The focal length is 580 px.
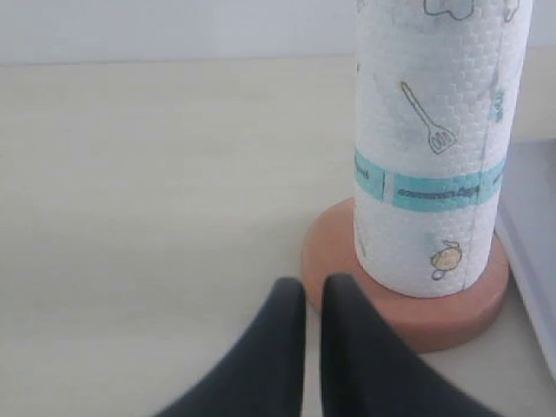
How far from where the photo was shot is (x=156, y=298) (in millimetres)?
377

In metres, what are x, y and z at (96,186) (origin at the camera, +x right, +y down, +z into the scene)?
(-0.148, -0.018, 0.484)

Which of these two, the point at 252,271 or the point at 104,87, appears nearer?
the point at 252,271

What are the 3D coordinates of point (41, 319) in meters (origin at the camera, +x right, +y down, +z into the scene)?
(-0.144, 0.068, 0.370)

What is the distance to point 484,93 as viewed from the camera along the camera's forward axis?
0.243 m

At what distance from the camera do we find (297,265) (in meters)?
0.392

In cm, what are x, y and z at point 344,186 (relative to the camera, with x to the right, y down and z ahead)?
(5.3, -1.8, 46.2)

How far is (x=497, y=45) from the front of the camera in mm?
229

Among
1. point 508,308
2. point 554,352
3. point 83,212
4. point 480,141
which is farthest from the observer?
point 83,212

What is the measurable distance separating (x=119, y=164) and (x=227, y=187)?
10.5 centimetres

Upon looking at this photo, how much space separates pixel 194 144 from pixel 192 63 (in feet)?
0.619

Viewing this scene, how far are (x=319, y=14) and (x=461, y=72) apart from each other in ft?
1.435

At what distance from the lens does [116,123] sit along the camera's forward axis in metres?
0.569

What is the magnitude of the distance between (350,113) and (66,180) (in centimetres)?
26.2

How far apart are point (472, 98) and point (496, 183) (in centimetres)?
6.4

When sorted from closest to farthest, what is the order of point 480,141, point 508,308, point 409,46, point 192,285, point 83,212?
1. point 409,46
2. point 480,141
3. point 508,308
4. point 192,285
5. point 83,212

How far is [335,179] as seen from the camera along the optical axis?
470mm

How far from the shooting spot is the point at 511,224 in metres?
0.406

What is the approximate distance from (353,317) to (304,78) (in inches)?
21.92

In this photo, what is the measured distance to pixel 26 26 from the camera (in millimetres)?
657

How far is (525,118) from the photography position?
1.738 ft

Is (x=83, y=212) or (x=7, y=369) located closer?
(x=7, y=369)

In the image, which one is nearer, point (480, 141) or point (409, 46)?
point (409, 46)
